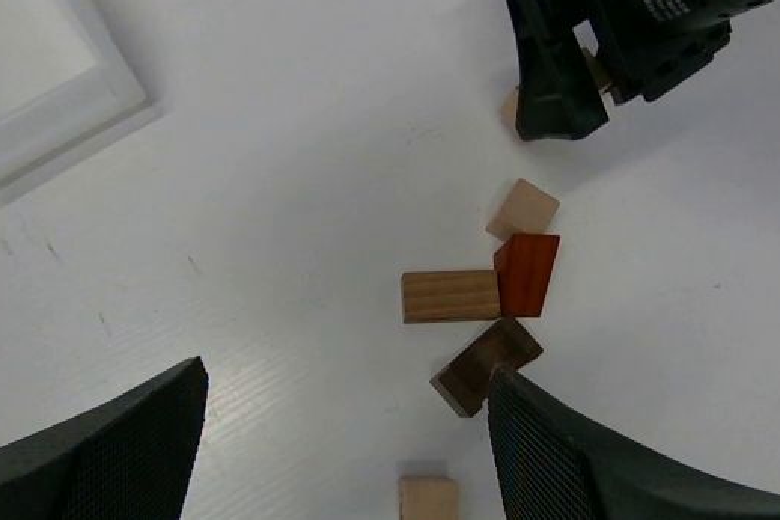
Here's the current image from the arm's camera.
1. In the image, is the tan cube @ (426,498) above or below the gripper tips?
Below
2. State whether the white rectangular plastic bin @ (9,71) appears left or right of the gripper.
left
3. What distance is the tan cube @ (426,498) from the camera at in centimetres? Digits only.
32.3
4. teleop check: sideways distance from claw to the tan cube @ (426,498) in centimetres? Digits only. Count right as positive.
3.8
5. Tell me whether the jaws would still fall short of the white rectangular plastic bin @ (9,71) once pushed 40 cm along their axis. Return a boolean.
False
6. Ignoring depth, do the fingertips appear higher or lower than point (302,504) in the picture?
Higher
